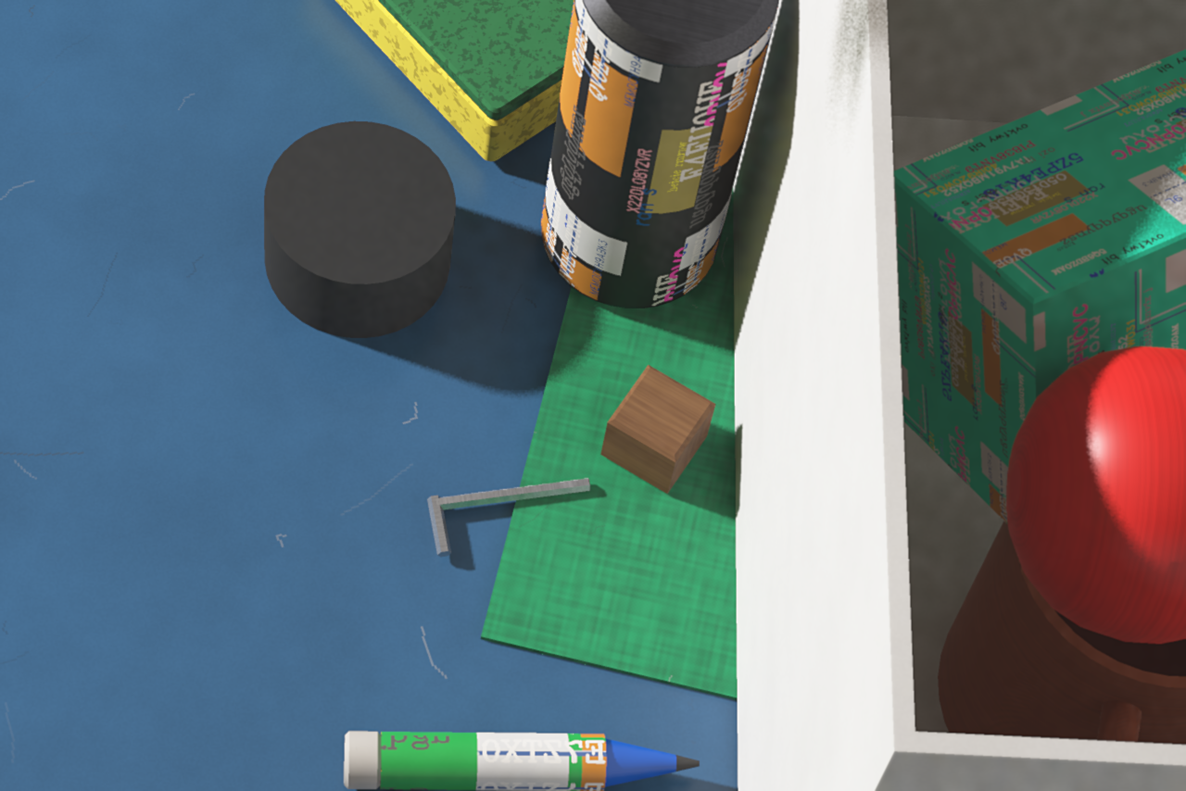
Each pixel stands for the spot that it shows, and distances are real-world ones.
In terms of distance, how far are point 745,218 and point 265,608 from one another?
18.0 centimetres

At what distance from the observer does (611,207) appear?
82.5 cm

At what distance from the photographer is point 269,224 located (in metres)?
0.843

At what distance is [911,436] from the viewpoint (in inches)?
33.89

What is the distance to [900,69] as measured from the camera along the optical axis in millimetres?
891

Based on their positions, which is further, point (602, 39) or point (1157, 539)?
point (602, 39)

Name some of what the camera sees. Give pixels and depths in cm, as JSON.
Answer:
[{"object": "hex key", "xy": [491, 498], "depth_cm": 83.9}, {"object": "can", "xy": [649, 142], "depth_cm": 79.3}]

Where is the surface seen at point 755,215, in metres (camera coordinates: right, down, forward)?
(0.046, -0.051, 0.841)

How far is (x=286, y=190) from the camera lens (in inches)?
33.43

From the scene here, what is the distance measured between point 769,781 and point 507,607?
0.111 metres

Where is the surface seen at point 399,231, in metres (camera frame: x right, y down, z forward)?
(-0.055, -0.047, 0.846)

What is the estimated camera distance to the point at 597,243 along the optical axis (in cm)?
84.4

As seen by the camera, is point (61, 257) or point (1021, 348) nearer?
point (1021, 348)

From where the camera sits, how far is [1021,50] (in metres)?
0.882

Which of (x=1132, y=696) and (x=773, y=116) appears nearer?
(x=1132, y=696)

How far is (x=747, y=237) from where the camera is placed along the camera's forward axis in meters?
0.857

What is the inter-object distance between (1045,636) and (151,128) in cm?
32.3

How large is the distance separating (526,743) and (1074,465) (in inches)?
8.19
